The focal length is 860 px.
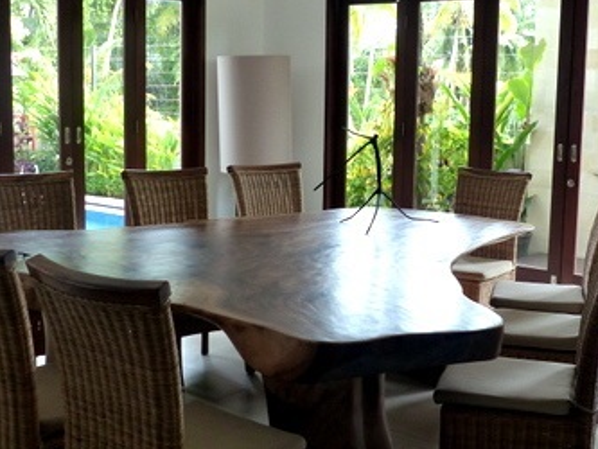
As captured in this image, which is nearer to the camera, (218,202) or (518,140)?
(518,140)

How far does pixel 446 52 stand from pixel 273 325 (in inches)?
178

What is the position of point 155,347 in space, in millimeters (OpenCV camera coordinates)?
(-296, 254, 1813)

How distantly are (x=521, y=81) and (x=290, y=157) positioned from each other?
6.54 ft

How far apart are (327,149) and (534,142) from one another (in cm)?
173

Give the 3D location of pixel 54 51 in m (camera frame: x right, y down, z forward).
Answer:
(-1.62, -1.16, 5.82)

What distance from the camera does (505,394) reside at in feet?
8.13

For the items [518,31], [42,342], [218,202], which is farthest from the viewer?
[218,202]

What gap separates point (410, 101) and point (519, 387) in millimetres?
4153

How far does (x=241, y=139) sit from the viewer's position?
21.4 feet

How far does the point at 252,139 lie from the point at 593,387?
446 cm

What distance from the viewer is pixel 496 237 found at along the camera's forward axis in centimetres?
361

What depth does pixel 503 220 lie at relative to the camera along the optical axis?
14.1 ft

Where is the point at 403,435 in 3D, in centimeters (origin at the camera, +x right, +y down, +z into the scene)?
(41, 83, 338)

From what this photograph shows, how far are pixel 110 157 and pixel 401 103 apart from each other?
2180 millimetres

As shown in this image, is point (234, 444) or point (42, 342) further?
point (42, 342)

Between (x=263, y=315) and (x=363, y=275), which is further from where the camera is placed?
(x=363, y=275)

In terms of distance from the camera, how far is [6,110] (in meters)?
5.57

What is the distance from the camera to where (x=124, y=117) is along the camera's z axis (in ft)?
20.8

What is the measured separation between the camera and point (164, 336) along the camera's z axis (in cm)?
180

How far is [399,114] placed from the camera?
6.48m

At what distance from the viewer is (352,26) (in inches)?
264

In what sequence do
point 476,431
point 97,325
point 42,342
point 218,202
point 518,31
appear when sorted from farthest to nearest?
point 218,202, point 518,31, point 42,342, point 476,431, point 97,325
